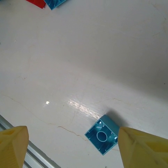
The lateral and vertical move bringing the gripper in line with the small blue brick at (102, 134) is 1.3 in right and 2.1 in down.
